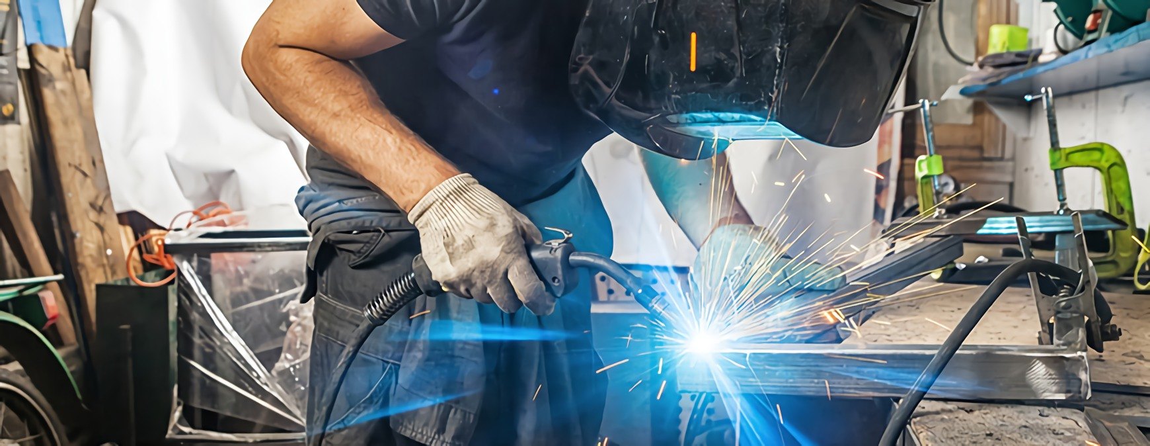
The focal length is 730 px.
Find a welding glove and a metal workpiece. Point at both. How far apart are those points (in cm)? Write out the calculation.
Welding glove: at (756, 265), depth: about 96.4 cm
Metal workpiece: at (910, 360), depth: about 86.3 cm
Offset across the image: about 18.9 cm
Depth offset = 96.4 - 86.3 = 10.1 cm
Distance = sqrt(offset across the image^2 + depth offset^2) = sqrt(18.9^2 + 10.1^2) = 21.4 cm
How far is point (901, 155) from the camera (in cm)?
107.3
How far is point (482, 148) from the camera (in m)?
0.835
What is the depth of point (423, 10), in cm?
72.3
